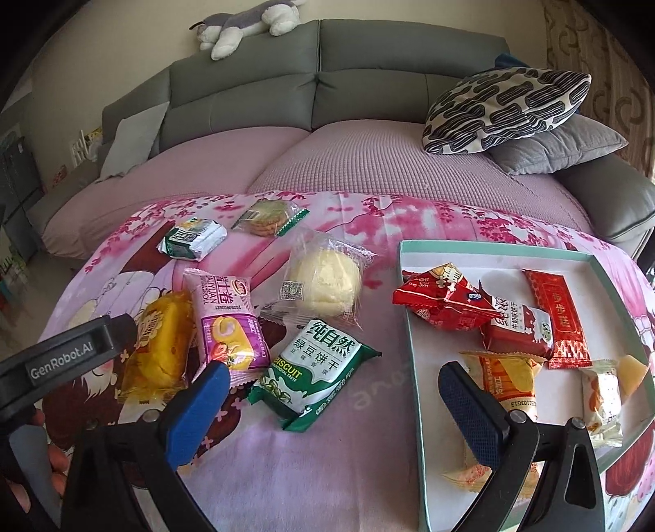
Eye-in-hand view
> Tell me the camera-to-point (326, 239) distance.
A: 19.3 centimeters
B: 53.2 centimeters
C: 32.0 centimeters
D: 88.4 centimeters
A
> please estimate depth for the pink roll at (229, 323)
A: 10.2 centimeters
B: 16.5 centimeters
B
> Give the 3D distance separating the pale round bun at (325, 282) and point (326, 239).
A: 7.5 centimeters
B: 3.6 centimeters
B
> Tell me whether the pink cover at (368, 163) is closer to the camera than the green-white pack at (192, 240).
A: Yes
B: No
B
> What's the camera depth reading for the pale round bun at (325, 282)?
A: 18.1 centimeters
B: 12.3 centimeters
A
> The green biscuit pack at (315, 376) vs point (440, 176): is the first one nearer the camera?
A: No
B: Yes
B
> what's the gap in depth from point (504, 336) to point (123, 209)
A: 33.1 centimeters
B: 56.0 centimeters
A
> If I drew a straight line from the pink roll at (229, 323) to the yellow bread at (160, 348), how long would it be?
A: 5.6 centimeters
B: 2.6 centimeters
A
